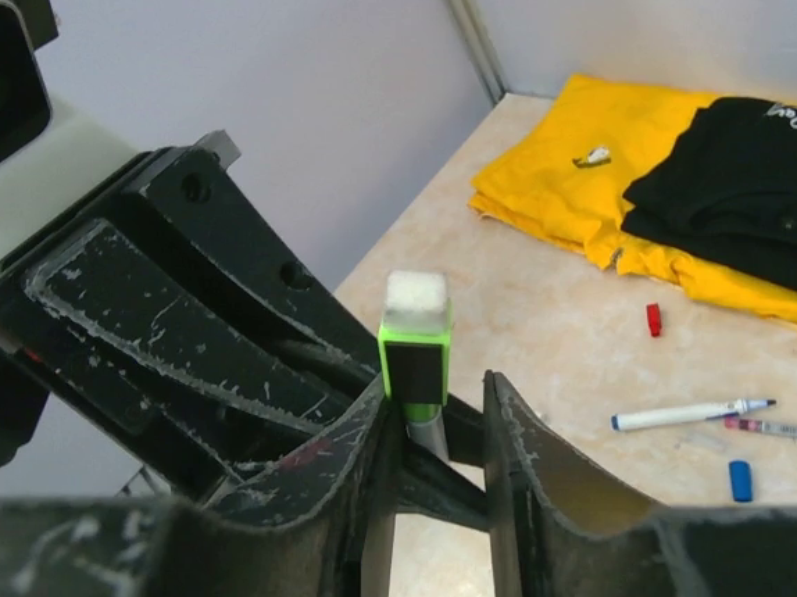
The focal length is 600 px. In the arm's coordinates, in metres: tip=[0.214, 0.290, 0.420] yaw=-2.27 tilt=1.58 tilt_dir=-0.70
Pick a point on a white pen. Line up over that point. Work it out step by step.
White pen: pixel (707, 411)
Spot straight below the gripper: (455, 399)
Gap right in the image ≈ 0.081 m
Gap up in the image ≈ 0.188 m
Image right, in the arm's axes = (cos(yaw), sin(yaw)) = (cos(-2.27), sin(-2.27)) = (-0.644, -0.765)
Image up, in the arm's axes = (-sin(yaw), cos(yaw)) = (0.765, -0.644)
Move = gap right × image right + gap up × image up = 0.081 × (-0.644, -0.765) + 0.188 × (0.765, -0.644) = (0.092, -0.183) m
New position = tip + move = (0.214, 0.290) + (0.092, -0.183) = (0.306, 0.107) m
Distance to move = √(0.092² + (-0.183)²) = 0.205 m
Already lined up (within 0.02 m)? 0.205 ≥ 0.02, so no
